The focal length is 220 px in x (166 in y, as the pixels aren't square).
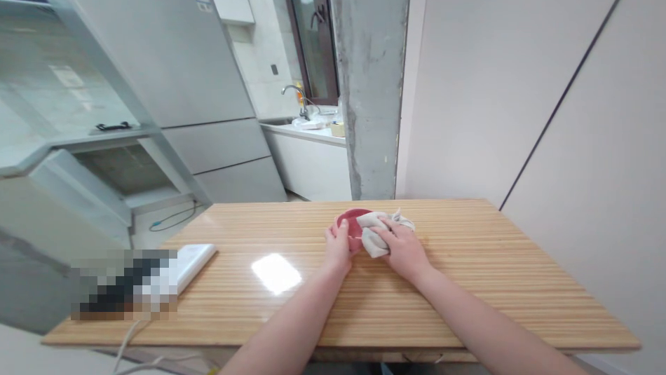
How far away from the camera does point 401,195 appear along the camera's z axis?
89.7 cm

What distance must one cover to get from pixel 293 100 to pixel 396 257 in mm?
2272

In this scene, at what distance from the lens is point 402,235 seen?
362mm

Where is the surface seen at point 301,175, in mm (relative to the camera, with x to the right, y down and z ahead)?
(-242, -116, 1805)

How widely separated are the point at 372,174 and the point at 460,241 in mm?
531

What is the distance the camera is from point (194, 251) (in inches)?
19.57

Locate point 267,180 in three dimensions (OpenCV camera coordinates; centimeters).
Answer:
(-49.1, -6.7, 175.9)

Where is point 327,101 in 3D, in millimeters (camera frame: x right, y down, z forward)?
(-38, -1034, 2121)

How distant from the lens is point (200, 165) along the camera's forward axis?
150.0 cm

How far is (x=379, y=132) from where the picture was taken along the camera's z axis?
0.766 metres

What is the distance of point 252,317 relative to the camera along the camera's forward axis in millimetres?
349

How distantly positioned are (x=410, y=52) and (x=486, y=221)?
62.7cm

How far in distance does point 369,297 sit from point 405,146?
643 millimetres

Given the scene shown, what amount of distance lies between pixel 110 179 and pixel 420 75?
255.2cm

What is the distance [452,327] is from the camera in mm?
261

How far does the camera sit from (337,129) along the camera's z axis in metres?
1.129

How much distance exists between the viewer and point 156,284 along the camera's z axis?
1.619 ft
